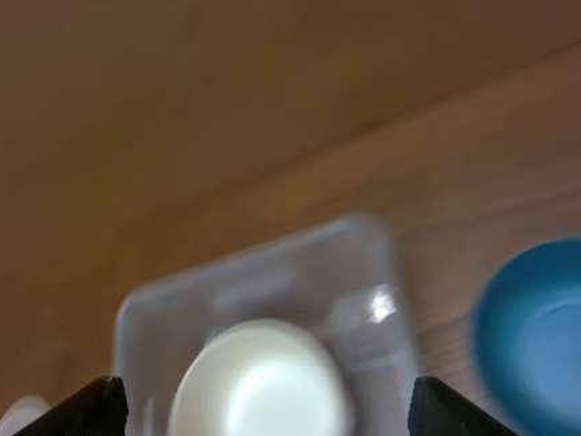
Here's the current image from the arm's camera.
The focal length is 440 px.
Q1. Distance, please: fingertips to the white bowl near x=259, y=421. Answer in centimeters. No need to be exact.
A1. 37cm

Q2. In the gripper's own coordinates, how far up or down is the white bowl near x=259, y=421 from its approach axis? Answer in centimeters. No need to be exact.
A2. down 27cm

